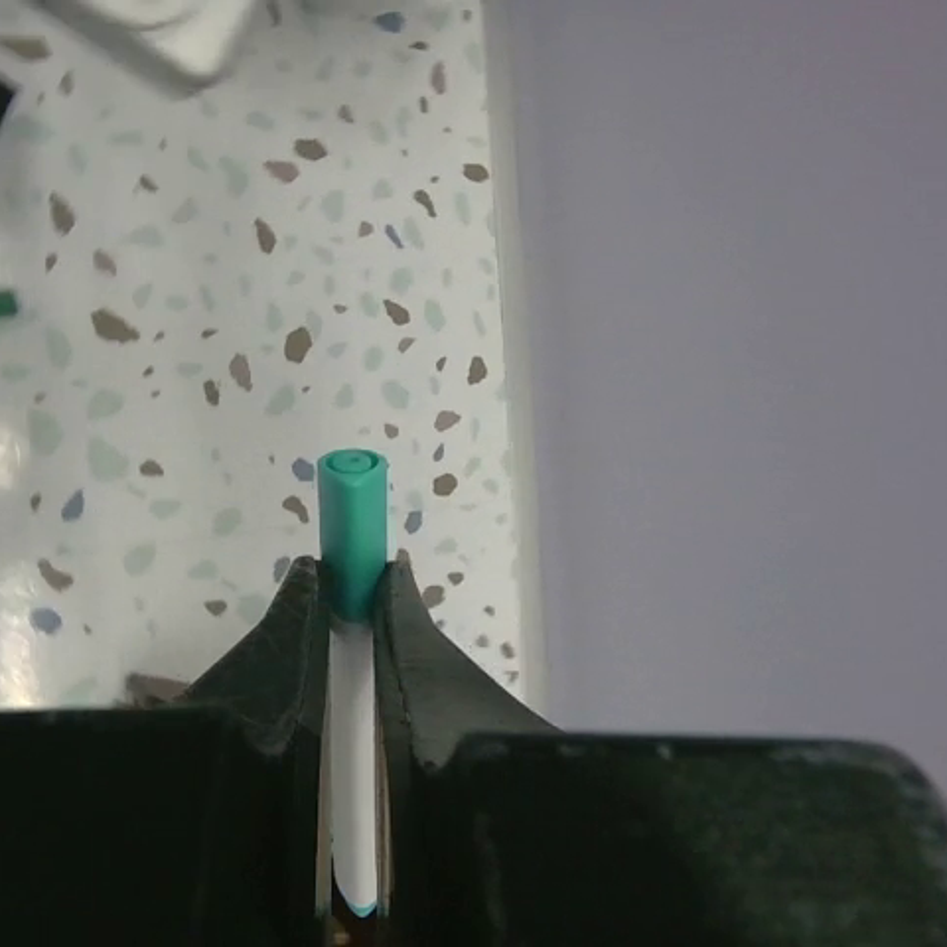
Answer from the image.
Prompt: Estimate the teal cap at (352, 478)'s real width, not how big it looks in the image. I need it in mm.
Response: 11 millimeters

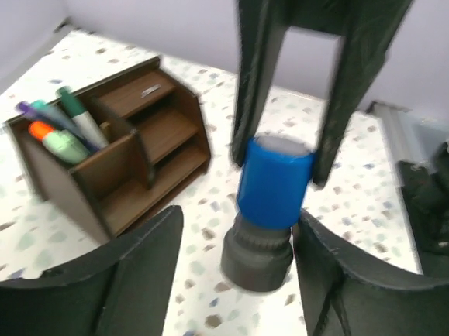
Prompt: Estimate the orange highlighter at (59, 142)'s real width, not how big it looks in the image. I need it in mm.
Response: 23 millimeters

